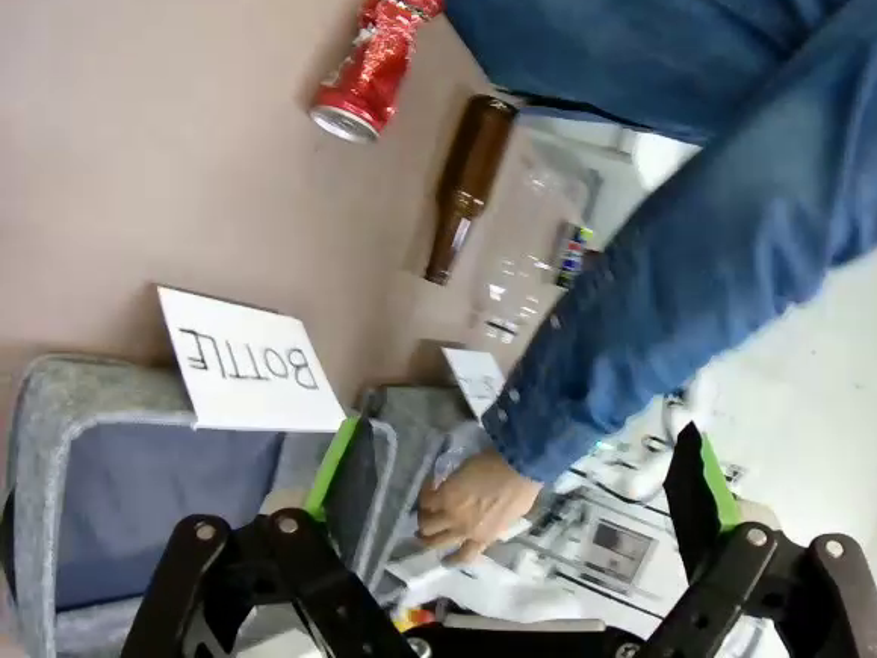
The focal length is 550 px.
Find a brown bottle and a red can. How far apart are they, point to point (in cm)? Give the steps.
Brown bottle: pixel (467, 186), depth ≈ 52.6 cm
Red can: pixel (365, 58), depth ≈ 35.2 cm
Offset across the image ≈ 8.9 cm
Depth offset = 52.6 - 35.2 = 17.4 cm
Total distance = √(offset across the image² + depth offset²) = √(8.9² + 17.4²) = 19.5 cm
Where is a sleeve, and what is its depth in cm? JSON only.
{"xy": [726, 233], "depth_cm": 34.2}
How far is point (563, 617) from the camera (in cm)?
88.7
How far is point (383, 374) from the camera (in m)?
0.567
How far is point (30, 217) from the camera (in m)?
0.212
